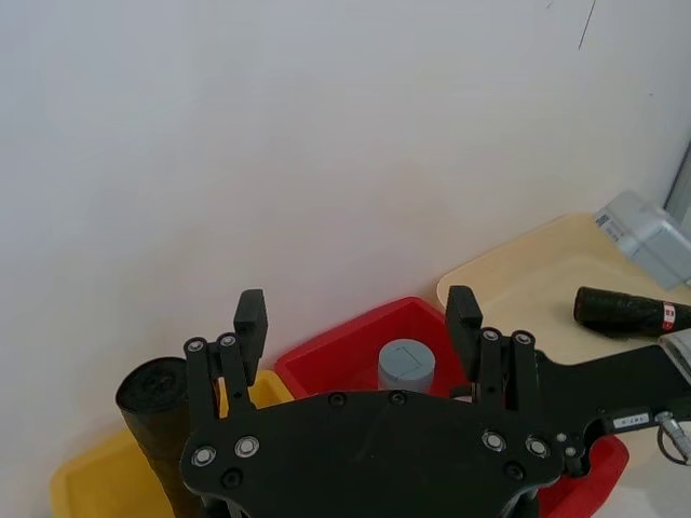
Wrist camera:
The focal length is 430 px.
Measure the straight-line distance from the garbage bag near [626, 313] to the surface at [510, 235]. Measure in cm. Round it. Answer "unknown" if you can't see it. ~16 cm
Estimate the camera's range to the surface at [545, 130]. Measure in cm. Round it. ~50 cm
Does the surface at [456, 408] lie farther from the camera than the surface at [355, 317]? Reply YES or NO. NO
